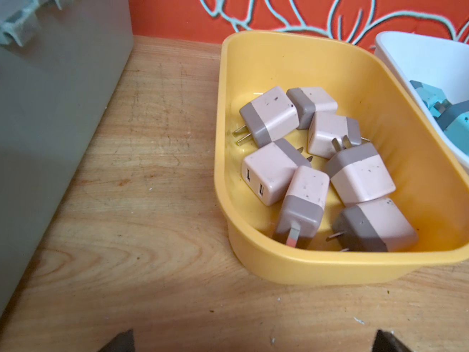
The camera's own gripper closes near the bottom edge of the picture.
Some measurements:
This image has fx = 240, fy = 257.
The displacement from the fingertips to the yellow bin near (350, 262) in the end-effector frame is forty-six millimetres to the right, sixteen millimetres up and twenty-seven millimetres forward.
